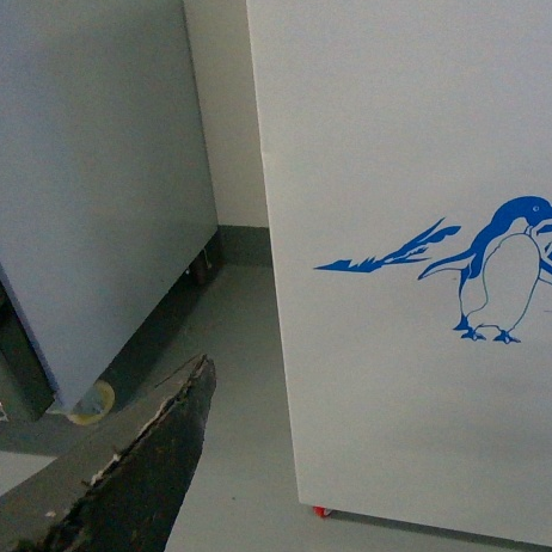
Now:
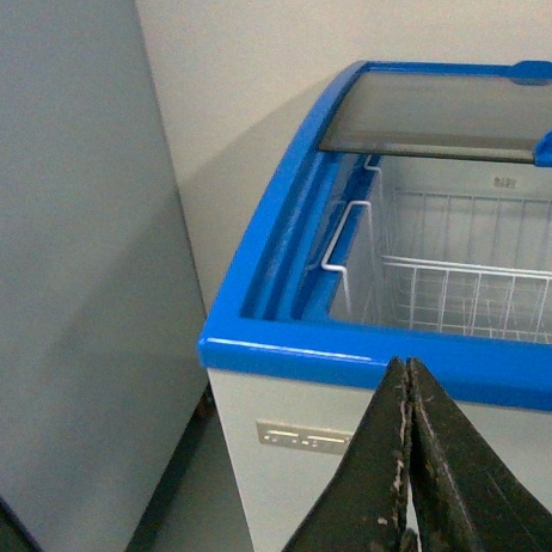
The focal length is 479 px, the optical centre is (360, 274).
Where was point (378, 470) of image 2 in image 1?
on the gripper
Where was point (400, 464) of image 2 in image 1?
on the gripper
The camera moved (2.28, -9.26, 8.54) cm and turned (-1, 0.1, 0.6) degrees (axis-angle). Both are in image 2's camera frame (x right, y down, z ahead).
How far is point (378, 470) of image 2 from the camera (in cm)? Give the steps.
Same point in image 1: it moves with the camera, so can't triangulate
Estimated depth ≈ 6.8 cm
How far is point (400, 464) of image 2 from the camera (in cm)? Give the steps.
Same point in image 1: it moves with the camera, so can't triangulate
Estimated depth ≈ 6.9 cm
